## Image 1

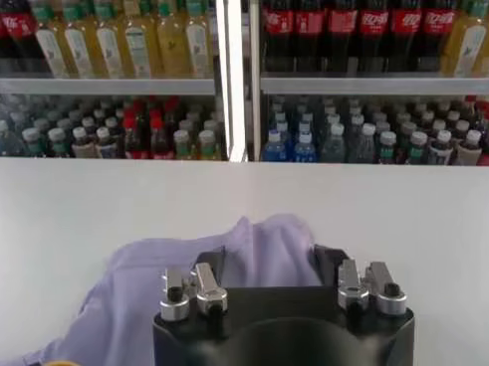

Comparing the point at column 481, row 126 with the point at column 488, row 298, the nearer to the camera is the point at column 488, row 298.
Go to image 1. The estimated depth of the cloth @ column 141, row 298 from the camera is 0.209 m.
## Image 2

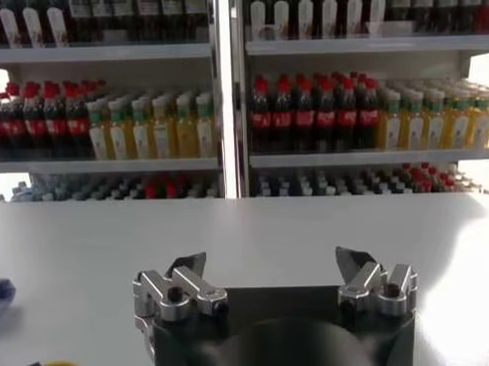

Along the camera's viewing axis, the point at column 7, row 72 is 1.427 m out.
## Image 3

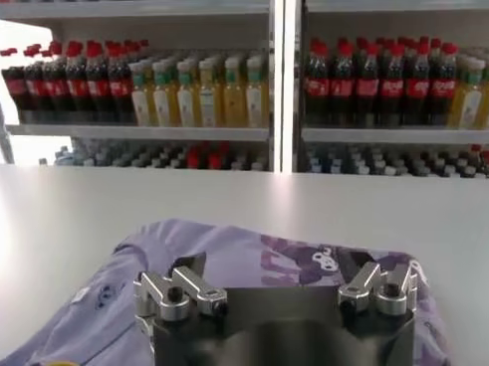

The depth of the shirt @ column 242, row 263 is 0.303 m.
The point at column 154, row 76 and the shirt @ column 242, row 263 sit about 0.878 m from each other.
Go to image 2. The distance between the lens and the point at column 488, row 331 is 0.286 m.
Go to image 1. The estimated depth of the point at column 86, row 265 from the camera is 0.233 m.
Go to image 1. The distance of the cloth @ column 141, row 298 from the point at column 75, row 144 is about 0.858 m.
